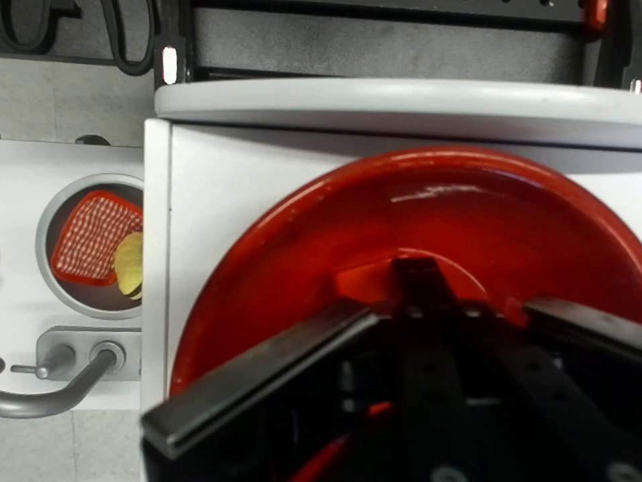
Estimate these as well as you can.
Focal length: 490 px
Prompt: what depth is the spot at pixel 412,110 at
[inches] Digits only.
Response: 5.7

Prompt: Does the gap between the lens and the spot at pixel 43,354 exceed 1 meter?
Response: No

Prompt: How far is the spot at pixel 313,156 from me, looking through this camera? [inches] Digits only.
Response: 7.6

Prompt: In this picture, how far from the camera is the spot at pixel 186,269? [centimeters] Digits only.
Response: 19.0

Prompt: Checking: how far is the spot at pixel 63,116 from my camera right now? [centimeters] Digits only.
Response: 96.1

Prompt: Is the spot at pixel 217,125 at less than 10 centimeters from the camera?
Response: No

